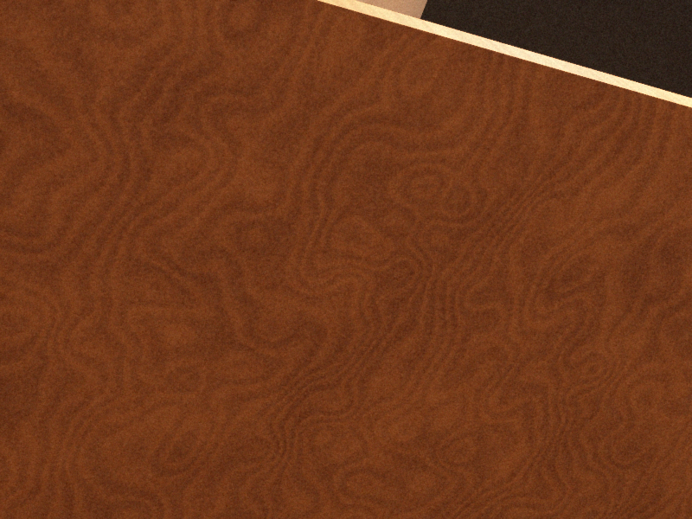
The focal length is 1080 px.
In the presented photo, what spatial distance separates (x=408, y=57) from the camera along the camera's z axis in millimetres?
480

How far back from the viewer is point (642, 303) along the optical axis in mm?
599

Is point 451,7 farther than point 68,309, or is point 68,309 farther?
point 451,7

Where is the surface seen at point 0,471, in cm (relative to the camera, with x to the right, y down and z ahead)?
(-17.0, 10.4, 53.3)

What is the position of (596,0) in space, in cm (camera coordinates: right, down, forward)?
(14.7, -15.2, 63.5)

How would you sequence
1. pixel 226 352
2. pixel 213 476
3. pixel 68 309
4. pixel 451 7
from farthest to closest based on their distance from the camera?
pixel 451 7, pixel 213 476, pixel 226 352, pixel 68 309

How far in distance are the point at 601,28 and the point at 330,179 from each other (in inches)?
9.10

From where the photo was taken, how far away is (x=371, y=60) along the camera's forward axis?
0.48 m

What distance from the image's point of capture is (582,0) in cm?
63.8

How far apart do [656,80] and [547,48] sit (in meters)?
0.07

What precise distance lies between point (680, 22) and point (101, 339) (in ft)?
1.21

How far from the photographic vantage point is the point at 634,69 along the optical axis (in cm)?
63.7

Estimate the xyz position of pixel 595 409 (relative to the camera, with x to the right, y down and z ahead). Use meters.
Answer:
(0.146, 0.088, 0.632)

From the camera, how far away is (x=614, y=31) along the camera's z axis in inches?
25.04

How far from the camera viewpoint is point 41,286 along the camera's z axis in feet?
1.60

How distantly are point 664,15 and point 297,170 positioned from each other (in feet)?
0.86

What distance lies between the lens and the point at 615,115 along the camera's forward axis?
0.53m

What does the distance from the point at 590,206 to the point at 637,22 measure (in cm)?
14.2

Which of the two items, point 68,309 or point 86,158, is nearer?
point 86,158

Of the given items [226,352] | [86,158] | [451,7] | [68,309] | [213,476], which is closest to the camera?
[86,158]

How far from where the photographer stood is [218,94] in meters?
0.46

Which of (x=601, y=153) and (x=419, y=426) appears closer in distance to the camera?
(x=601, y=153)

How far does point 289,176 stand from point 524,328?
0.17 m
